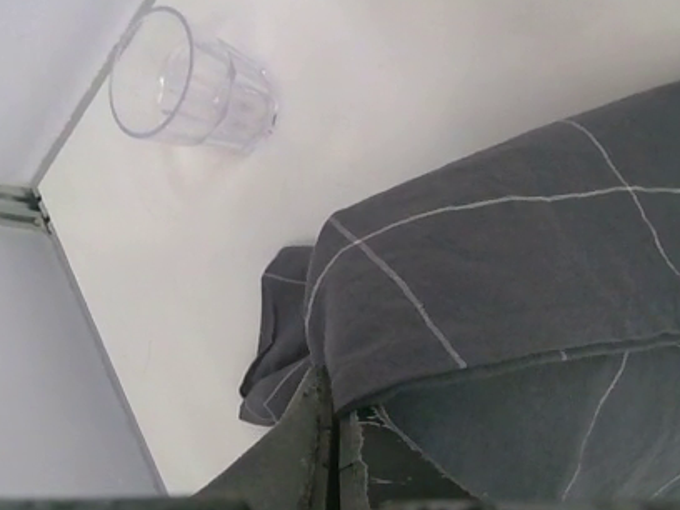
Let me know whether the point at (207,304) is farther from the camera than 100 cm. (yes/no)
No.

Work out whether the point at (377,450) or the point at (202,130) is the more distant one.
The point at (202,130).

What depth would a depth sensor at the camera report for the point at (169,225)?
53.5 cm.

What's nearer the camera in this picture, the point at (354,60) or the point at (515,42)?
The point at (515,42).

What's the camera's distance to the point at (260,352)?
45.5 cm.

